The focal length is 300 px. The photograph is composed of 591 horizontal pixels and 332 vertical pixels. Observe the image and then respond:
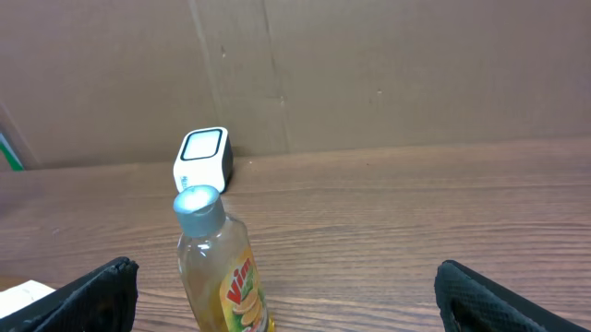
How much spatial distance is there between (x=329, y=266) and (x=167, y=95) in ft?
1.73

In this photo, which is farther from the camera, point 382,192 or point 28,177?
point 28,177

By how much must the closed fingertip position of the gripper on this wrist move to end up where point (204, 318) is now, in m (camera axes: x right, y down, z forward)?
(-0.067, 0.082, 0.131)

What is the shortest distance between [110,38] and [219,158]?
37.8cm

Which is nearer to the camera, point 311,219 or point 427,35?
point 311,219

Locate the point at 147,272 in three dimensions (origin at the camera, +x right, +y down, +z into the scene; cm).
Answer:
(-18.7, 13.9, 38.2)

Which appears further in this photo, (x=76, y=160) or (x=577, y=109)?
(x=76, y=160)

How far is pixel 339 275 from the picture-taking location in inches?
13.03

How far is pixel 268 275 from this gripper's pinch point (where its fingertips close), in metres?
0.27

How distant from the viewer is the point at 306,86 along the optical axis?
58.7cm

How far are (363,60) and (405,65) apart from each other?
75 mm

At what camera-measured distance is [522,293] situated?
27.7cm

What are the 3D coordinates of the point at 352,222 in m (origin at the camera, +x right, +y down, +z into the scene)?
(0.081, 0.079, 0.409)

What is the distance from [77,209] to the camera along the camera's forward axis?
572 mm

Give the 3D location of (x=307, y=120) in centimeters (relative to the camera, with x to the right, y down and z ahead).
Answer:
(3.1, -9.1, 61.8)

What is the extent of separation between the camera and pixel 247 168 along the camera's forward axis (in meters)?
0.62

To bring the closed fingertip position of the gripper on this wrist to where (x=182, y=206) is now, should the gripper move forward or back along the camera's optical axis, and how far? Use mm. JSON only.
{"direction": "forward", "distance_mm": 107}

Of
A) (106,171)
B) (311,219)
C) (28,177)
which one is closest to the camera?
(311,219)

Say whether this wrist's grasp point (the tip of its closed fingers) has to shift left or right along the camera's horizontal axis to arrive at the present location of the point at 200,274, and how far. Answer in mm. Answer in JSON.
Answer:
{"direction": "left", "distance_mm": 65}

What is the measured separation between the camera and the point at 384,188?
1.553ft

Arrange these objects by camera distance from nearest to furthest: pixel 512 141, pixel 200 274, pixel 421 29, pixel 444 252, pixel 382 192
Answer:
pixel 200 274 → pixel 444 252 → pixel 382 192 → pixel 421 29 → pixel 512 141

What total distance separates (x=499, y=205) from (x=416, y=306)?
0.682ft

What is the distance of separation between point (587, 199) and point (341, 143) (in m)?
0.38

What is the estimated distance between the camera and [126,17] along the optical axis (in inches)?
23.69

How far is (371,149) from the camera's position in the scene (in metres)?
0.61

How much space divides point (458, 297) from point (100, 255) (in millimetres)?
482

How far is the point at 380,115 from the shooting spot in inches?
22.93
